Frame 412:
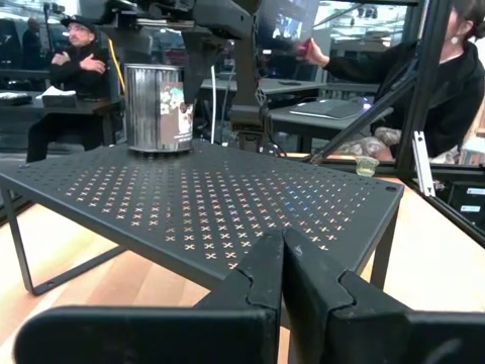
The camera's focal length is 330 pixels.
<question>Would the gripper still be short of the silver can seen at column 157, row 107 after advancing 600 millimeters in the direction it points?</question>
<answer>no</answer>
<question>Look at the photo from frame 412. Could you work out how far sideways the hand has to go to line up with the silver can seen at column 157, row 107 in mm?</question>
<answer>left 105 millimeters</answer>
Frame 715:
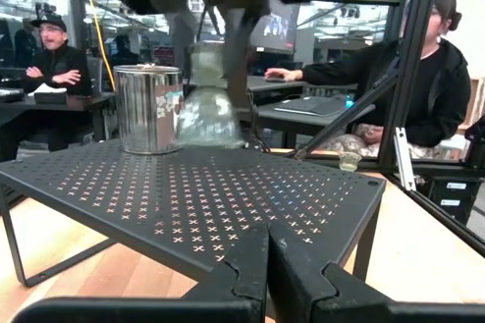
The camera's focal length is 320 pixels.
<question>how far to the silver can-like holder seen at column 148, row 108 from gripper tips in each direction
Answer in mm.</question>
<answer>left 104 millimeters, then up 11 millimeters, then forward 252 millimeters</answer>
